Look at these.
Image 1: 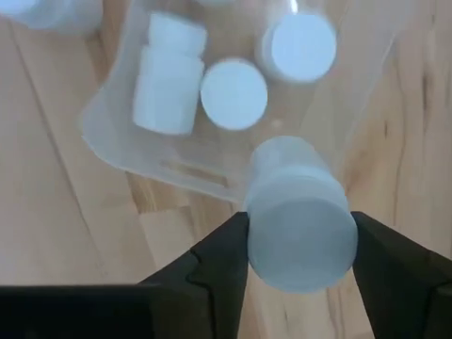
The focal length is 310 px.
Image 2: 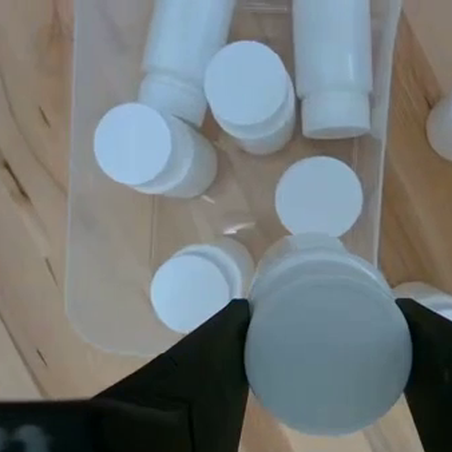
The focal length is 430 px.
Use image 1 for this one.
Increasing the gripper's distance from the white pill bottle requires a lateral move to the right.
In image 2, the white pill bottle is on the right.
